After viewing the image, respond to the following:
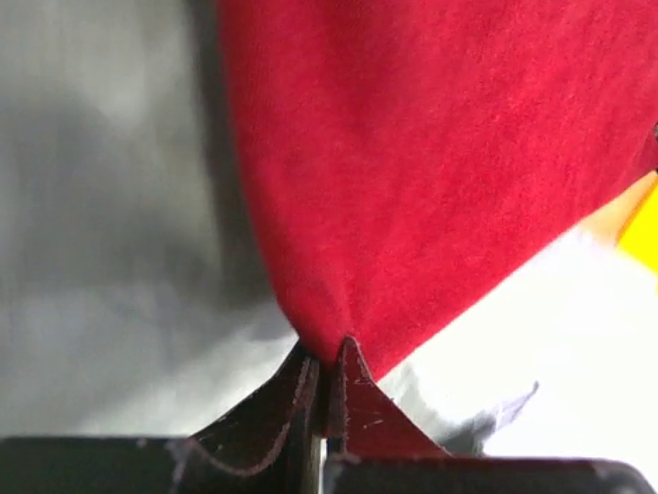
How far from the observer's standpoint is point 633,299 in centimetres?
70.8

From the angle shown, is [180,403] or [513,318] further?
[513,318]

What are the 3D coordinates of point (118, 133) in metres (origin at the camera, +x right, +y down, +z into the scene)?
(-0.035, -0.019, 0.095)

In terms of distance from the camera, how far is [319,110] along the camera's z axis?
0.12 m

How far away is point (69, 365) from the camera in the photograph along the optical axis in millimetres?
119

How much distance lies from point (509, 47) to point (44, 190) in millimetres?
123

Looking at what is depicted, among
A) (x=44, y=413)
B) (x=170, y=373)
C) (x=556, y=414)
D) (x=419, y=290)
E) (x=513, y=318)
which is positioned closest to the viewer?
(x=44, y=413)

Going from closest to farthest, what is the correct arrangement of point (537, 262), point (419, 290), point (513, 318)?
point (419, 290), point (537, 262), point (513, 318)

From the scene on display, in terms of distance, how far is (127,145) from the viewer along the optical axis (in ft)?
0.32

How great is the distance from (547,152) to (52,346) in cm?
17.4

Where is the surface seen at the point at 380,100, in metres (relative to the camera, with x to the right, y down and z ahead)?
(0.012, -0.034, 0.132)

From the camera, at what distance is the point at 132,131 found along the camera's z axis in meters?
0.10

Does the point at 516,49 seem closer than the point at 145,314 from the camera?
No

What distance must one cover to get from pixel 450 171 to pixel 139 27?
0.10 meters

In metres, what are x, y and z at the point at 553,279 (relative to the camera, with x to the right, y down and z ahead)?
(0.169, 0.024, 0.407)

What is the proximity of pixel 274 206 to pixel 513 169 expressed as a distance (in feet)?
0.34

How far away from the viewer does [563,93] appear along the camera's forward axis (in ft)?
0.62

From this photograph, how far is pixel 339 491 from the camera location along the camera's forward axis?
0.03 m

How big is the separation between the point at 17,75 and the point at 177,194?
38 millimetres

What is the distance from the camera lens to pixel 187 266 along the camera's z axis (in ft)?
0.41

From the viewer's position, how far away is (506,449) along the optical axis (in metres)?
0.78

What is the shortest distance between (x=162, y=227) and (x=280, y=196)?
0.03 metres

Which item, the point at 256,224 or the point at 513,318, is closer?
the point at 256,224
